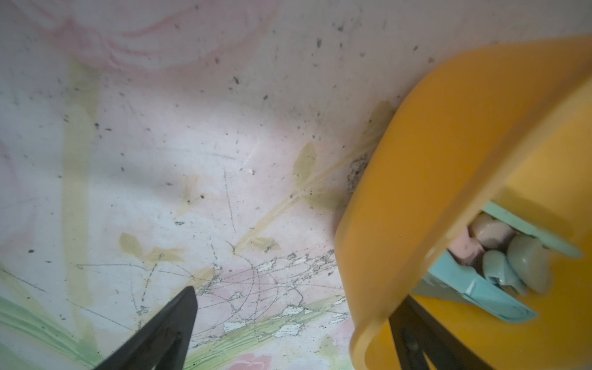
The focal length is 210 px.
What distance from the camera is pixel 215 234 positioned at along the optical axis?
0.427 ft

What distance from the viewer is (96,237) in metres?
0.119

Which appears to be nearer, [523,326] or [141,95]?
[141,95]

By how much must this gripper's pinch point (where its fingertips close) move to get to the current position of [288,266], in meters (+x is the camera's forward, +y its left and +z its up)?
(0.059, 0.004, -0.009)

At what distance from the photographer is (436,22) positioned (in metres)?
0.091

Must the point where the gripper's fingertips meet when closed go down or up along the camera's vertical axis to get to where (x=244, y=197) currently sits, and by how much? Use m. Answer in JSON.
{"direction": "up", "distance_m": 0.042}

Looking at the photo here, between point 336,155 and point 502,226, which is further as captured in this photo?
point 502,226

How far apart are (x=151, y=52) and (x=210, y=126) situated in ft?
0.109

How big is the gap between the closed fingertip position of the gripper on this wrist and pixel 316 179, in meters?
0.059

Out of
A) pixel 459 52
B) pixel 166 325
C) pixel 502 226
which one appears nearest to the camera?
pixel 166 325

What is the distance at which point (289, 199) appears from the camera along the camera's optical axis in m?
0.125

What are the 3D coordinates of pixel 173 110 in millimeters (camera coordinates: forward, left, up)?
(93, 54, 30)

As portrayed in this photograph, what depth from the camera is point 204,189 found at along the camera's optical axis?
114 millimetres

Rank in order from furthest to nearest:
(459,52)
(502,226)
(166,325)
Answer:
(502,226) > (459,52) > (166,325)

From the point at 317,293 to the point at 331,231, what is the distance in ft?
0.220

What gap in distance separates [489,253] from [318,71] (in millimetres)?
168

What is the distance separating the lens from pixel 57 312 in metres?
0.143

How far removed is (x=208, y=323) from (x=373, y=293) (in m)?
0.159

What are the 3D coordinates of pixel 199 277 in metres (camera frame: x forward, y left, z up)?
(0.146, 0.067, -0.063)

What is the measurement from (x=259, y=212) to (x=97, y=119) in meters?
0.086

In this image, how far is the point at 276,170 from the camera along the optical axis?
0.114m

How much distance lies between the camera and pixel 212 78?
89 mm

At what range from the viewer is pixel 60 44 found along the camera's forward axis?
76mm

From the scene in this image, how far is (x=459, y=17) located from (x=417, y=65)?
2.3cm

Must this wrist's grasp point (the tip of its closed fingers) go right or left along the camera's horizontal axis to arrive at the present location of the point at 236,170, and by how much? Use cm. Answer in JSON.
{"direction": "left", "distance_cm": 3.1}

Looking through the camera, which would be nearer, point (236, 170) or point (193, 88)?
point (193, 88)

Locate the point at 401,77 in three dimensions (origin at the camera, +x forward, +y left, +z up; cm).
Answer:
(10.0, -5.2, 4.7)
